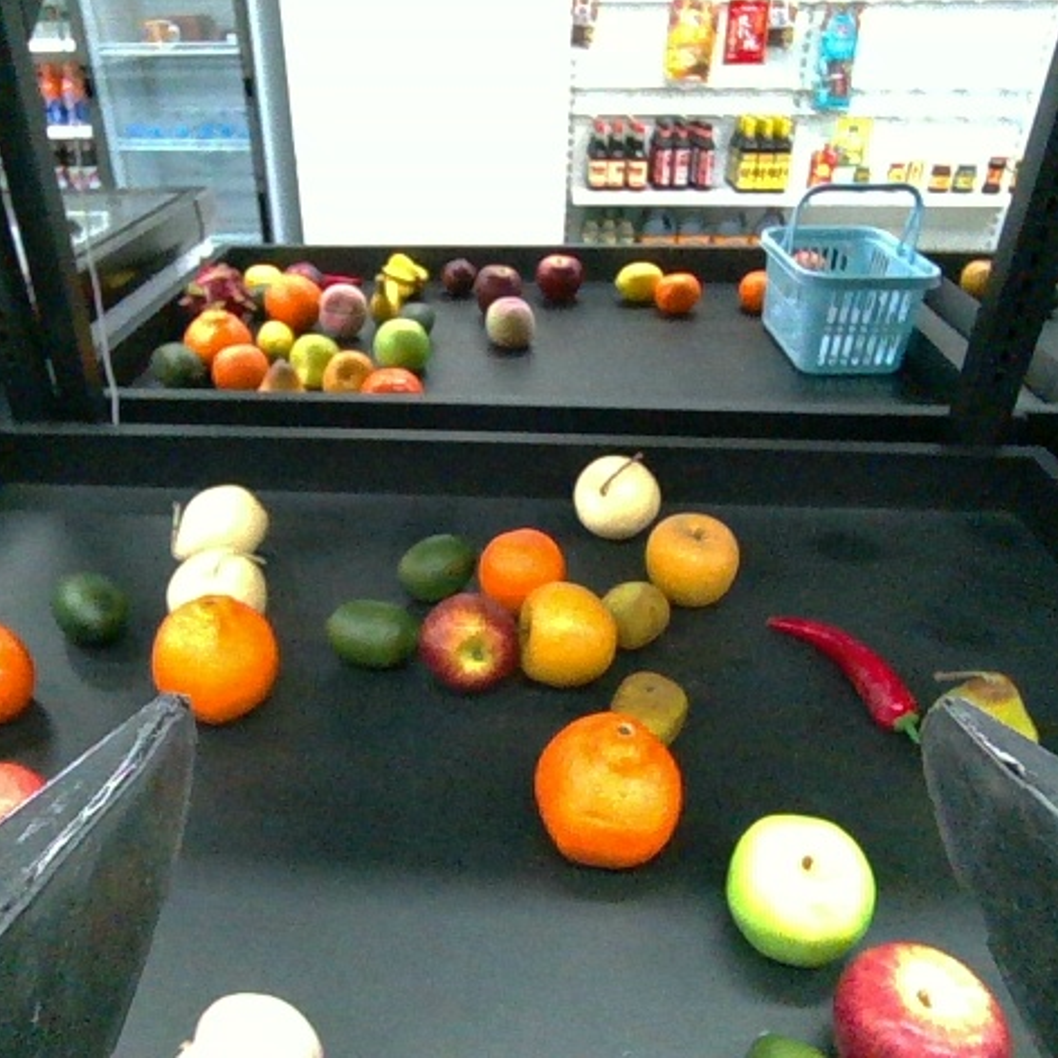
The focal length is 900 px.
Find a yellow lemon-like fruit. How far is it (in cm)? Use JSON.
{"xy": [567, 632], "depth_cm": 72.1}
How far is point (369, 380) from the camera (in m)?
1.283
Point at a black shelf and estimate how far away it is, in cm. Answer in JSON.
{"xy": [436, 881], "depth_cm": 58.6}
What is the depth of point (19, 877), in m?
0.072
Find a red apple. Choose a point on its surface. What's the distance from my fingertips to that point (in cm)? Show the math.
Where the fingertips would meet: at (548, 729), depth ≈ 10.0 cm
Red apple: at (468, 641), depth ≈ 71.6 cm
Forward = object depth - fingertip depth = 71.6 - 10.0 = 61.6 cm
Right of the fingertips ≈ -1.6 cm
Down from the fingertips ≈ 6.7 cm
Distance = sqrt(forward^2 + right^2 + down^2) = sqrt(61.6^2 + (-1.6)^2 + 6.7^2) = 62.0 cm
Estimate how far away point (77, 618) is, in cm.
77.7
